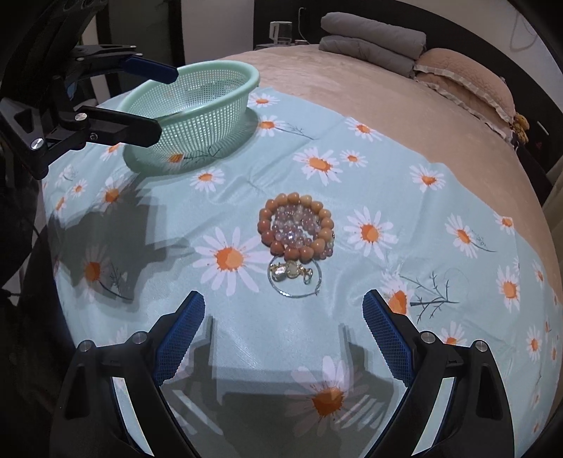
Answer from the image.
Which is nearer in depth, the surface at (352, 224) or the surface at (235, 336)? Answer in JSON.
Answer:
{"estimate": "surface at (235, 336)"}
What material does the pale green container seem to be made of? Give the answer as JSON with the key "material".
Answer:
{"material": "plastic"}
If I'm looking through this camera, how far away is the surface at (215, 176), in centimeters? A rough figure will do. Answer in JSON.
Answer:
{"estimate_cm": 22}
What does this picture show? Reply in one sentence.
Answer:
Black gripper fingers frame a small pile of beaded jewelry on a light blue daisy-print cloth spread over a bed, with a pale green basket nearby and pillows in the background.
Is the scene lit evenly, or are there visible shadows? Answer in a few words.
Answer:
Visible soft shadows
